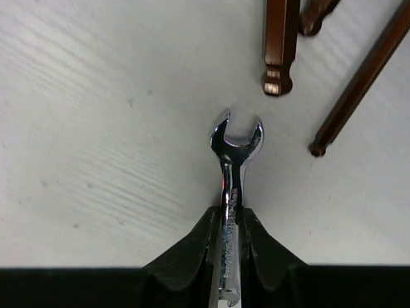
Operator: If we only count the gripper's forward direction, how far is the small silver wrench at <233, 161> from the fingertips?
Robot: 0.2 inches.
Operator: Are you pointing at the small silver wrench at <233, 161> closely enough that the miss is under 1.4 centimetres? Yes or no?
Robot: No.
